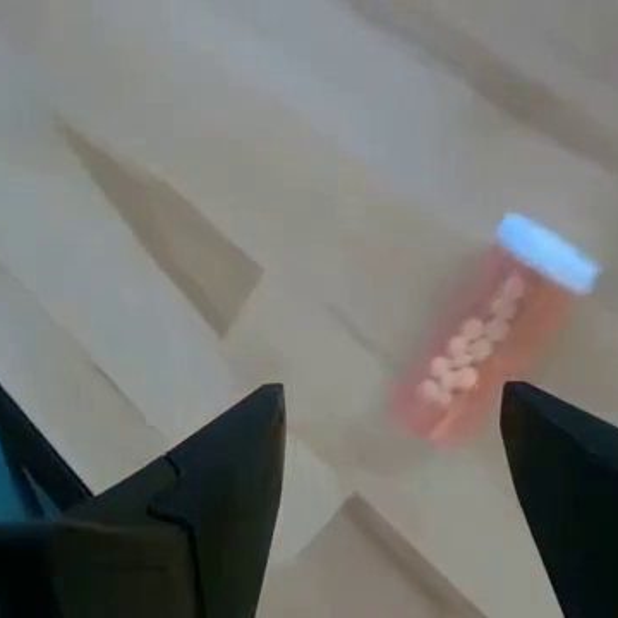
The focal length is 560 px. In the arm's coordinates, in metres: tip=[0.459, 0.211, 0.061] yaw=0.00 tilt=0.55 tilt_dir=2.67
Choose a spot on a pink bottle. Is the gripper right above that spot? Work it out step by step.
Pink bottle: at (538, 273)
Where the gripper would land: (483, 353)
Error right in the picture ≈ 0.014 m
Error up in the picture ≈ 0.023 m
Picture right, in the arm's axes = (cos(yaw), sin(yaw)) = (cos(0.00), sin(0.00)) = (1.000, 0.000)
Picture up, in the arm's axes = (-sin(yaw), cos(yaw)) = (0.000, 1.000)
Move = error right · picture right + error up · picture up = 0.014 · (1.000, 0.000) + 0.023 · (0.000, 1.000) = (0.014, 0.023) m
New position = tip + move = (0.459, 0.211) + (0.014, 0.023) = (0.473, 0.234) m
Distance to move = √(0.014² + 0.023²) = 0.027 m
Lined up (within 0.02 m)? 0.027 ≥ 0.02, so no
